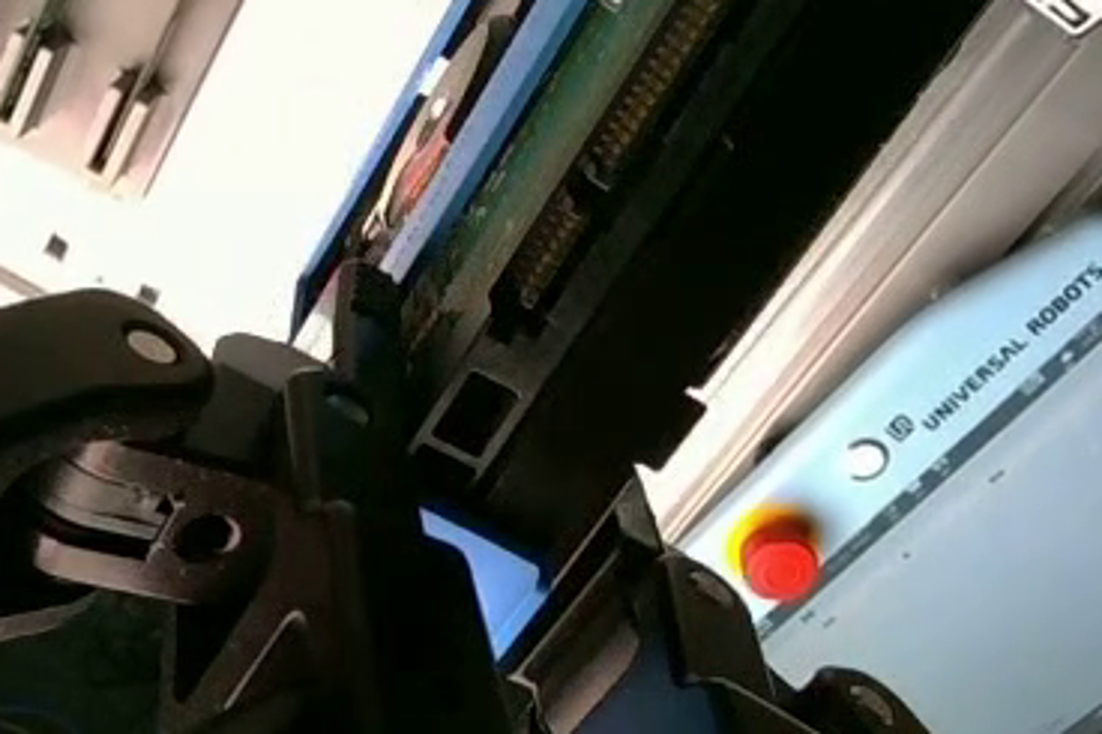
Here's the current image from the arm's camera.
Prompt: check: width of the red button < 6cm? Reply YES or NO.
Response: YES

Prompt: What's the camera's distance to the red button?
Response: About 45.1cm

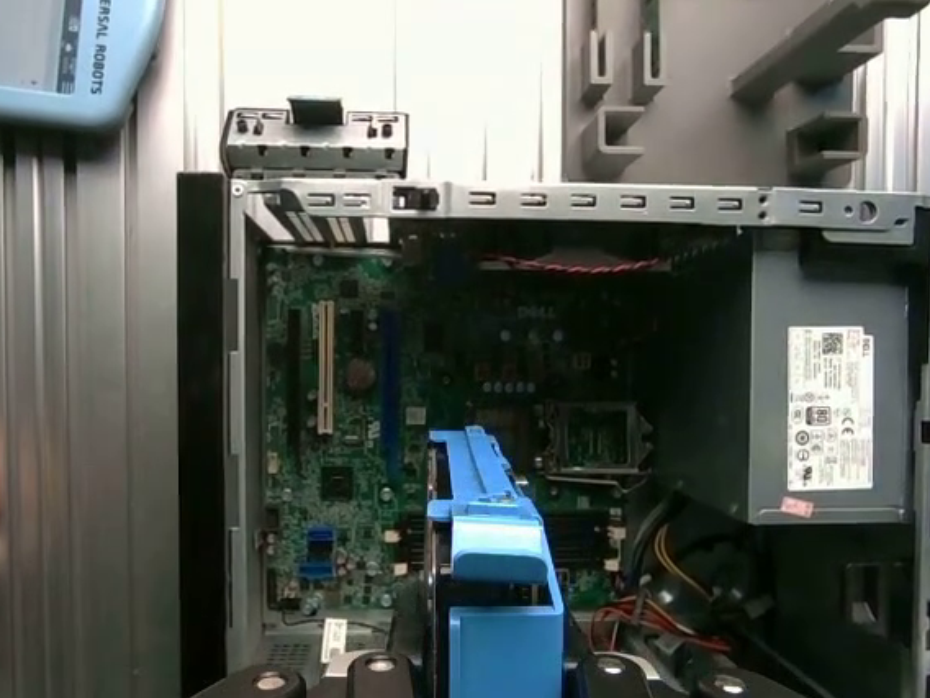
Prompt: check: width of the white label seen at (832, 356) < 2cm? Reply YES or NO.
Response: NO

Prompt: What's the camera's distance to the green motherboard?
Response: About 42.8cm

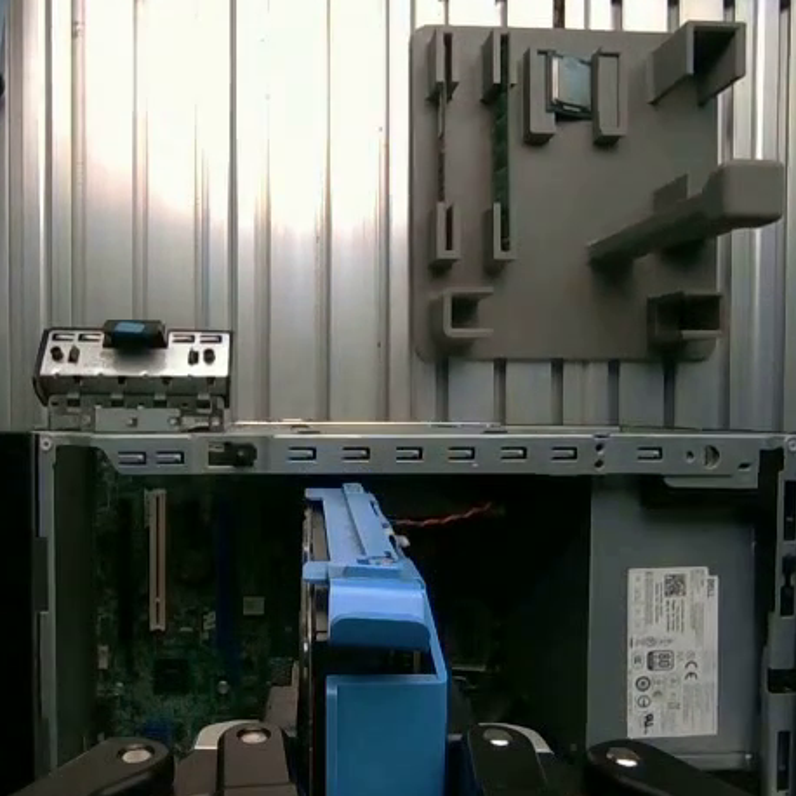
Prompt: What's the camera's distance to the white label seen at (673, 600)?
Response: About 30.7cm

